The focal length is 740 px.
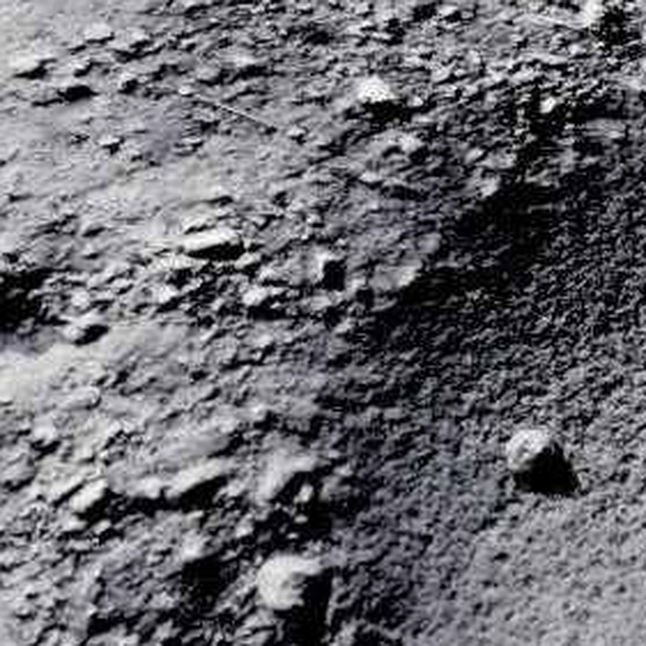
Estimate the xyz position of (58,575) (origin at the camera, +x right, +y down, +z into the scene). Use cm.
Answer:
(-24, 22, 64)

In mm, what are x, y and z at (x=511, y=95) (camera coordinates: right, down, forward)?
(288, -355, 1169)

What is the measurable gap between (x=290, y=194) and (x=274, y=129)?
0.11m

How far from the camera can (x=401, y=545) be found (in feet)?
2.43

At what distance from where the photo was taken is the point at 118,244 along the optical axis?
33.0 inches

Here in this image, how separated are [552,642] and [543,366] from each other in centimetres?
31

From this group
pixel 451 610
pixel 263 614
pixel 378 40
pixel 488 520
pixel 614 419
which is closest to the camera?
pixel 263 614

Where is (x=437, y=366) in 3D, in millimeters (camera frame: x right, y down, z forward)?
(129, 49, 865)

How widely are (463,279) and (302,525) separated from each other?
39cm

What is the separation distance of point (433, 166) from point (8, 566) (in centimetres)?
73

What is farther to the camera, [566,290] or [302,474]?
[566,290]

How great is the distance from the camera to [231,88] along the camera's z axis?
3.35ft

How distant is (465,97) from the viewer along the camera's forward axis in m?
1.14

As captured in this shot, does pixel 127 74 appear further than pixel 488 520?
Yes

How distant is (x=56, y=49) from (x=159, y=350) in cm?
49

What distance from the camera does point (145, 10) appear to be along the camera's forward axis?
1066 mm

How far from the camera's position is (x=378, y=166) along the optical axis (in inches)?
39.9

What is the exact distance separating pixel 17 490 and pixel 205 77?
0.63 m

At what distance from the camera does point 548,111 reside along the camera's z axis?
1.17 meters

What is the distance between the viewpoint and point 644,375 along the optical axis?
0.94m

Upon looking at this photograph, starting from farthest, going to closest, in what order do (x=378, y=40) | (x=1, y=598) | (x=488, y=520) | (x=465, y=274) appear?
(x=378, y=40) > (x=465, y=274) > (x=488, y=520) > (x=1, y=598)

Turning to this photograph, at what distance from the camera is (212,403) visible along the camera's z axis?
766 millimetres

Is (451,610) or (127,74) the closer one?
(451,610)
